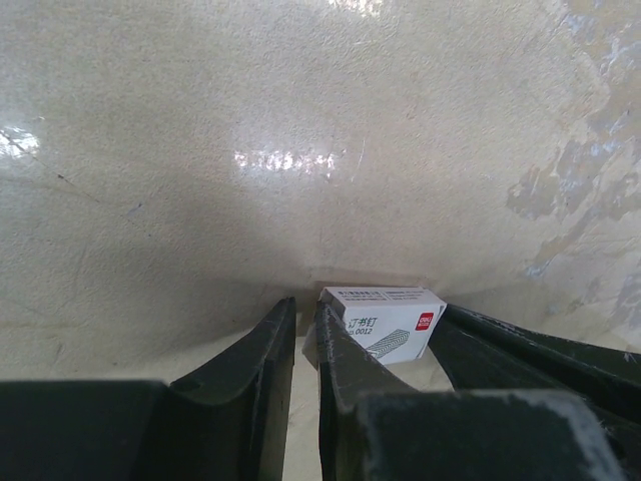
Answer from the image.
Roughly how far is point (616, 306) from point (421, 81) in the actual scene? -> 0.256 m
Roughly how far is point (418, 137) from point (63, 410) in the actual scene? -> 0.131 m
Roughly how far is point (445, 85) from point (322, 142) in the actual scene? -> 0.048 m
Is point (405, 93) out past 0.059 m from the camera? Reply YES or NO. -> YES
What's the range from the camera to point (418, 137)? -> 0.139 m
